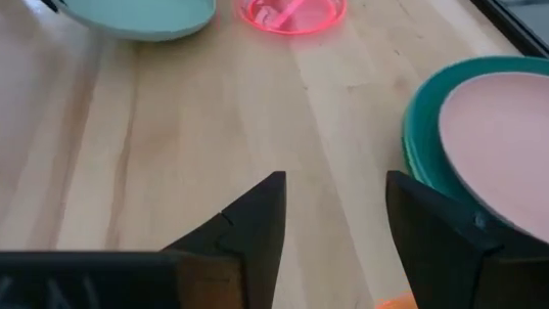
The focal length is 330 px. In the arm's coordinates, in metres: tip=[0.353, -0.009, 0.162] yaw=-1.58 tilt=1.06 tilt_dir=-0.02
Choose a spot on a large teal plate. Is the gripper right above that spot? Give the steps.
Large teal plate: pixel (427, 164)
Going straight down, the gripper lands at: (314, 305)
Offset right in the picture ≈ 0.093 m
Offset up in the picture ≈ 0.095 m
Picture right, in the arm's axes = (cos(yaw), sin(yaw)) = (cos(-1.58), sin(-1.58)) = (-0.009, -1.000)
Picture up, in the arm's axes = (-sin(yaw), cos(yaw)) = (1.000, -0.009)
Move = offset right × picture right + offset up × picture up = 0.093 × (-0.009, -1.000) + 0.095 × (1.000, -0.009) = (0.094, -0.094) m
Goal = tip + move = (0.353, -0.009) + (0.094, -0.094) = (0.447, -0.103) m
Length of the move = √(0.094² + (-0.094)²) = 0.133 m
Lined up (within 0.02 m)? 0.133 ≥ 0.02, so no
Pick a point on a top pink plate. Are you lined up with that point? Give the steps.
Top pink plate: pixel (534, 131)
Going straight down, the gripper lands at: (314, 305)
Offset right in the picture ≈ 0.214 m
Offset up in the picture ≈ 0.145 m
Picture right, in the arm's axes = (cos(yaw), sin(yaw)) = (cos(-1.58), sin(-1.58)) = (-0.009, -1.000)
Picture up, in the arm's axes = (-sin(yaw), cos(yaw)) = (1.000, -0.009)
Move = offset right × picture right + offset up × picture up = 0.214 × (-0.009, -1.000) + 0.145 × (1.000, -0.009) = (0.143, -0.215) m
Goal = tip + move = (0.353, -0.009) + (0.143, -0.215) = (0.496, -0.224) m
Length of the move = √(0.143² + (-0.215)²) = 0.258 m
Lined up (within 0.02 m)? 0.258 ≥ 0.02, so no
